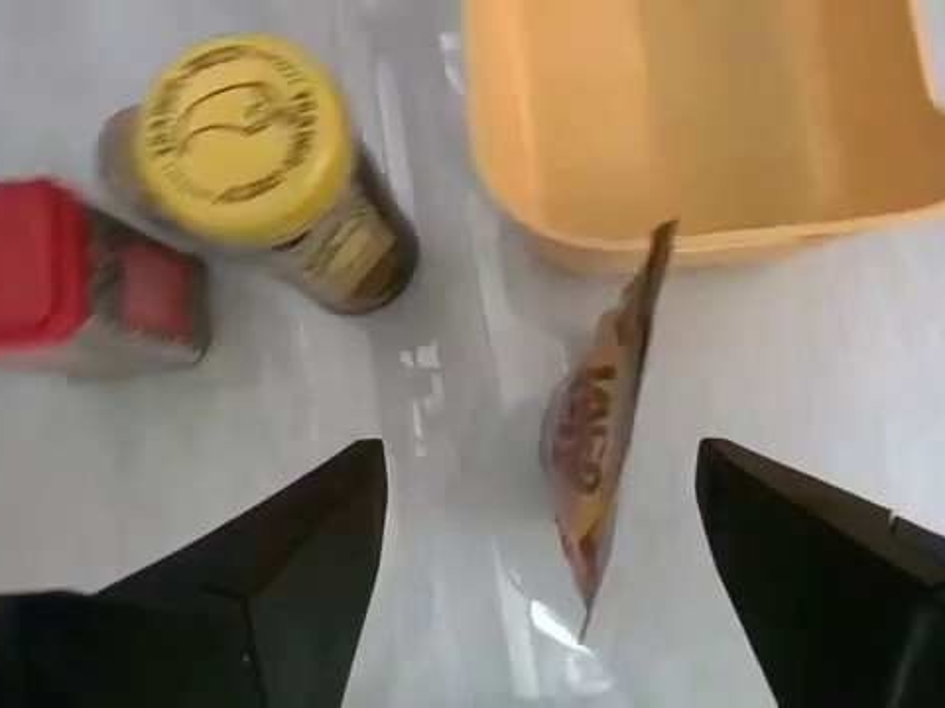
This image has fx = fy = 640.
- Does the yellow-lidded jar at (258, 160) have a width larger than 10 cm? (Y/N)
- N
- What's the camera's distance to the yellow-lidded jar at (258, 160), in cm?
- About 14.3 cm from the camera.
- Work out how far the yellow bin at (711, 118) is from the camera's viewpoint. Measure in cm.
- Estimated at 24.4 cm.
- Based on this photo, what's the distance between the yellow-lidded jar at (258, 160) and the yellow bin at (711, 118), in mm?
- They're about 177 mm apart.
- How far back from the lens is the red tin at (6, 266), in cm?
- It's roughly 17.3 cm from the lens.
